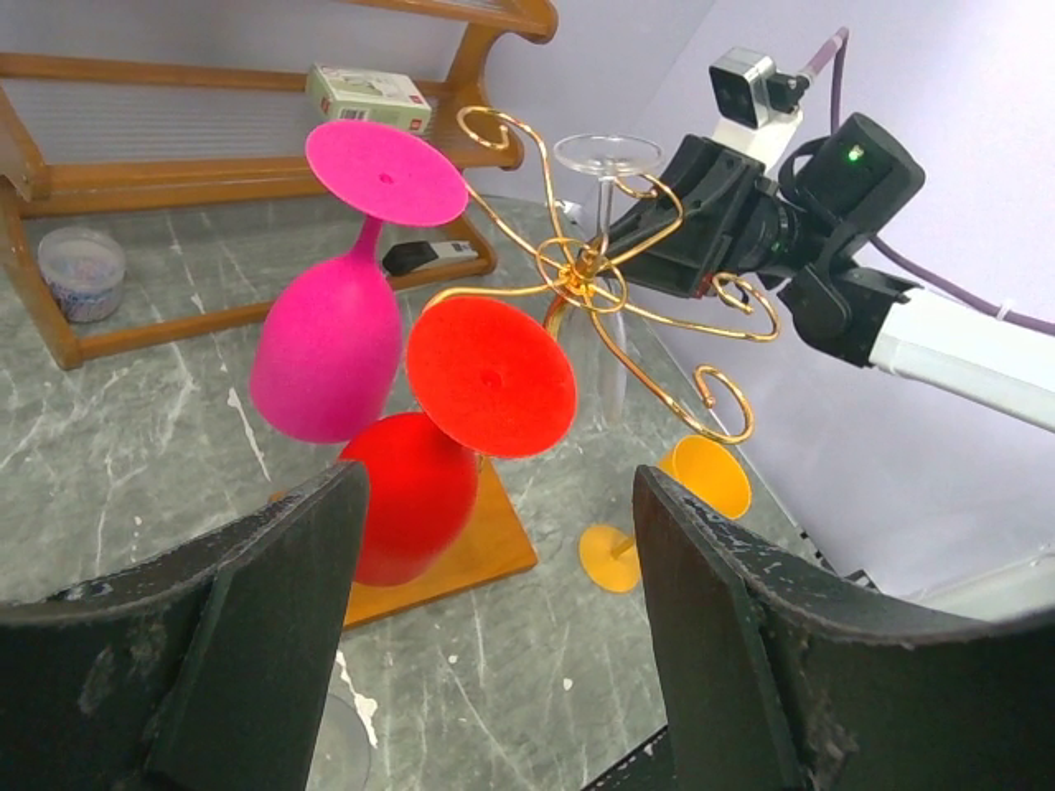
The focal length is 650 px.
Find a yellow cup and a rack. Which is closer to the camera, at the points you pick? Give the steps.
Yellow cup: pixel (701, 465), depth ≈ 58.8 cm
Rack: pixel (116, 173), depth ≈ 46.1 cm
Comparison: 46.1 < 58.8
Closer: rack
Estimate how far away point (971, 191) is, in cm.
68.4
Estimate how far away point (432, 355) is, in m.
0.252
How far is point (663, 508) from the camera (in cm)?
12.7
